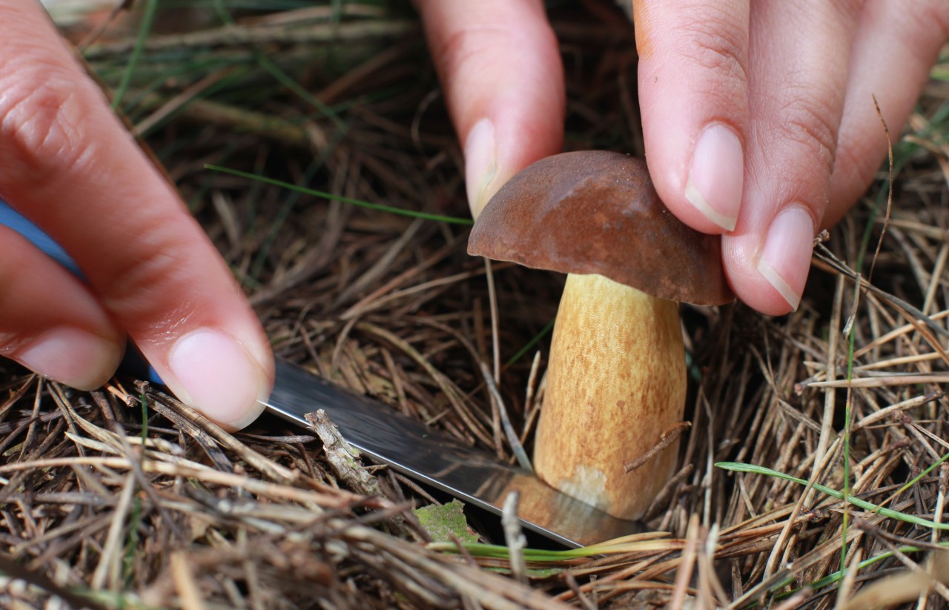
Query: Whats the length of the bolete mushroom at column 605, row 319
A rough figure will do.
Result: About 6 centimeters.
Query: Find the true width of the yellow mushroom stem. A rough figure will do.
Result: About 2 centimeters.
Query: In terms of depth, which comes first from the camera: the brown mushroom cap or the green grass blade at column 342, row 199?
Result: The brown mushroom cap.
